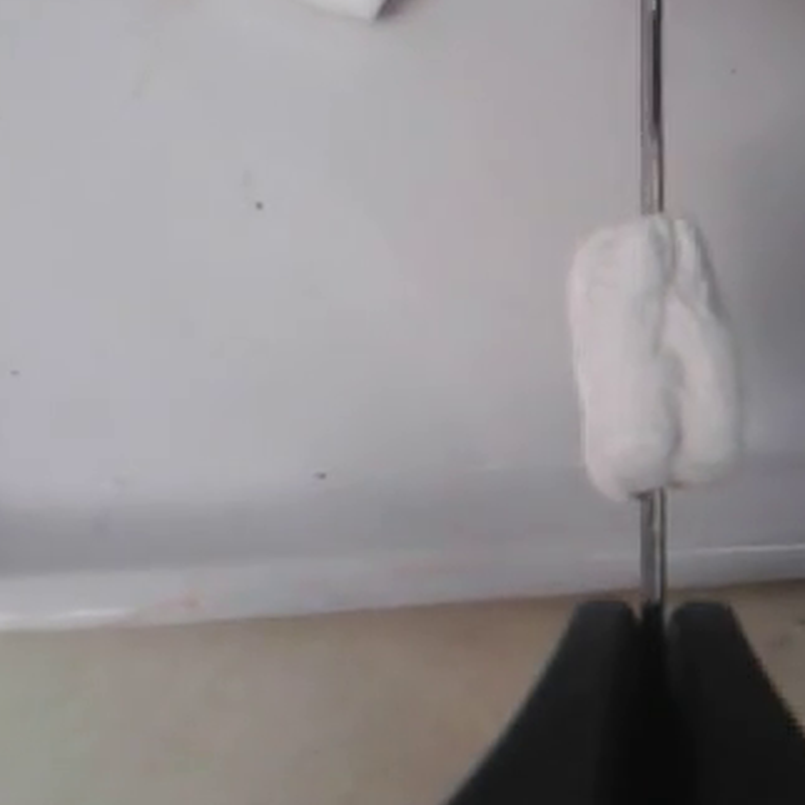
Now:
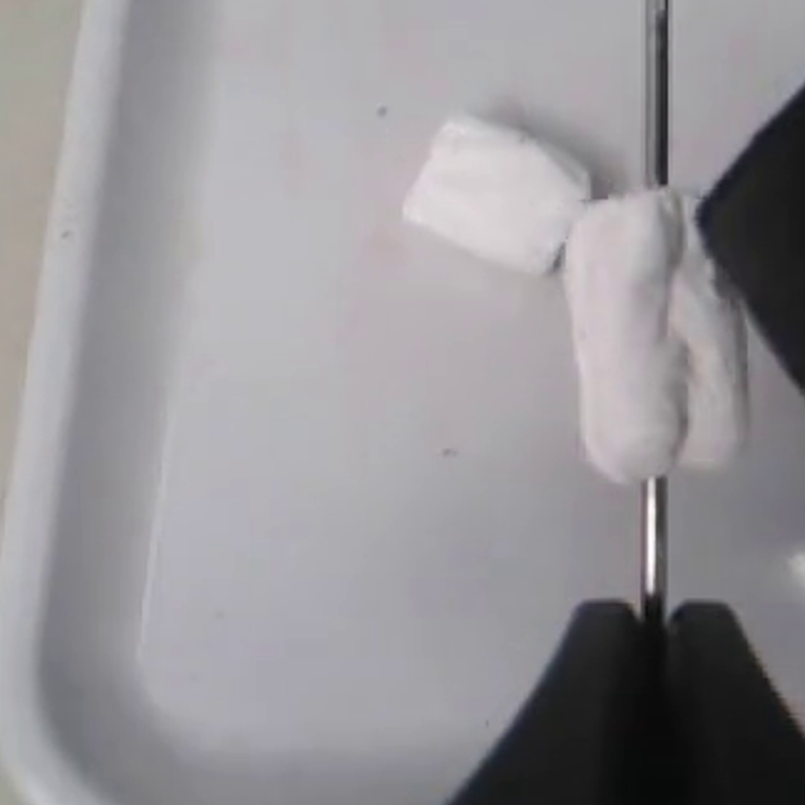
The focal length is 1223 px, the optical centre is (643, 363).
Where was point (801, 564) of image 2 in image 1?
hidden
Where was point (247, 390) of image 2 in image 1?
[42, 133]
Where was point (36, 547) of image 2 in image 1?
out of view
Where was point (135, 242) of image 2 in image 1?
out of view
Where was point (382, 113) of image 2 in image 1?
out of view
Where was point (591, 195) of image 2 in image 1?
out of view
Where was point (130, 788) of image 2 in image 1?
out of view
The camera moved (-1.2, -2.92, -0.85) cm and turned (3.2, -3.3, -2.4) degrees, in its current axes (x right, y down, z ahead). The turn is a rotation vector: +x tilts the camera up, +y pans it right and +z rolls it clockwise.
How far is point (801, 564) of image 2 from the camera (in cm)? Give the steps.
In image 1: hidden, so can't triangulate
Estimated depth ≈ 19.5 cm
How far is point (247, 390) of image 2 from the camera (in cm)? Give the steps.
In image 1: (42, 133)
Lens distortion: small
Corrected for the turn = (42, 133) rotated by (-3.2, 3.3, 2.4) degrees = (140, 185)
Disparity in y = 185 - 390 = -205 px
Pixels from centre = 185 - 363 = -178 px
Depth = (focal length · move down - pixels from centre · move ahead) / disparity = (1223 · (-2.92) - (-178) · (-0.85)) / (-205) = (-3571.16 - 151.3) / (-205) = -3722.46 / (-205) = 18.2 cm
